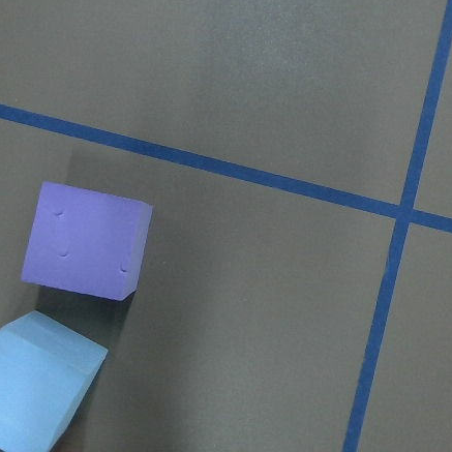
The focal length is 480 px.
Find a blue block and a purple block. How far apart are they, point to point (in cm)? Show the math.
Blue block: at (24, 395), depth ≈ 27.1 cm
Purple block: at (86, 244), depth ≈ 28.3 cm
Offset across the image ≈ 9.1 cm
Depth offset = 28.3 - 27.1 = 1.2 cm
Straight-line distance = √(offset across the image² + depth offset²) = √(9.1² + 1.2²) = 9.2 cm
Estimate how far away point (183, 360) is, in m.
0.339
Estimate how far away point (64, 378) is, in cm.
27.6
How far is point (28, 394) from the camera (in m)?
0.271
